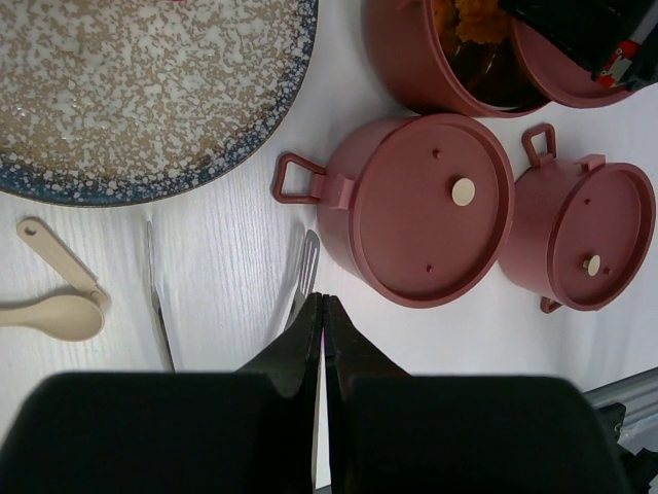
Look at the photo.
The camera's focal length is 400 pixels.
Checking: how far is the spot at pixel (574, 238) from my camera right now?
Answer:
37.1 centimeters from the camera.
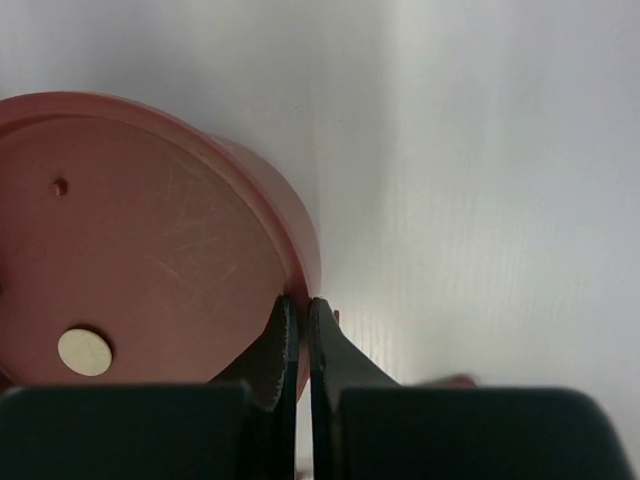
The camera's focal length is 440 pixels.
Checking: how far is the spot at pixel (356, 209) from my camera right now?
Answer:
23.9 centimeters from the camera.
